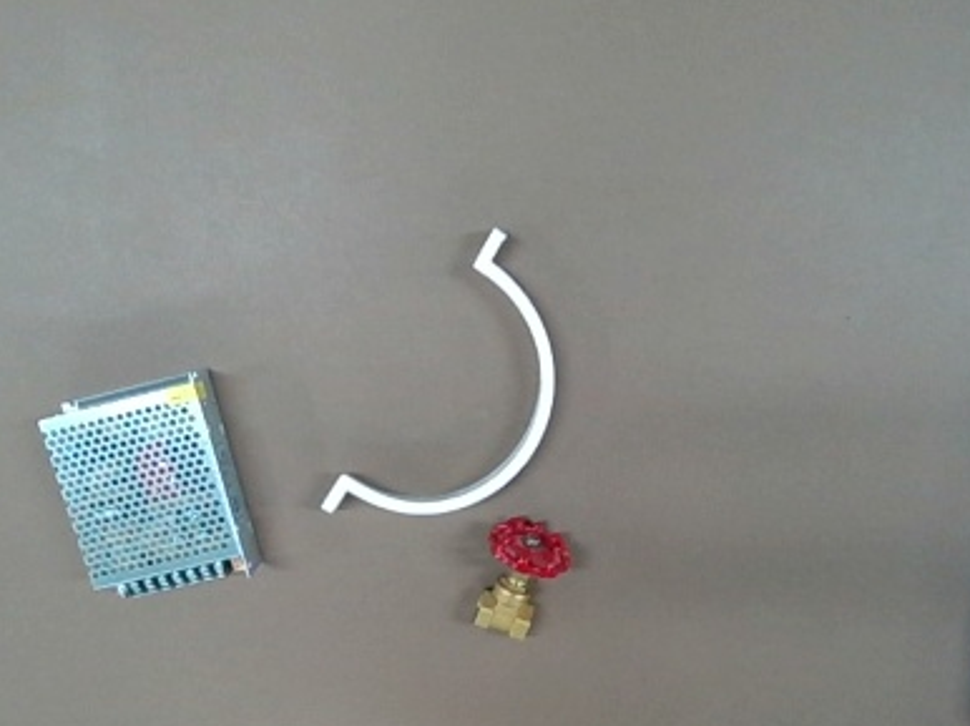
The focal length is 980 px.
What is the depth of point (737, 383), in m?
0.597
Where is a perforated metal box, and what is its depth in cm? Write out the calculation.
Pixel: (141, 458)
Edge pixels: (121, 390), (176, 586)
Apparent span = sqrt((176 - 121)**2 + (586 - 390)**2) = 204 px
Physical span ~ 12.4 cm
Depth = focal length * physical span / apparent span = 980 * 12.4 / 204 = 59.6 cm
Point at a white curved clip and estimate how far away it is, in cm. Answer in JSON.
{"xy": [498, 478], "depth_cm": 59.1}
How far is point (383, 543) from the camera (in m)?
0.626
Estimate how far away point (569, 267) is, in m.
0.585
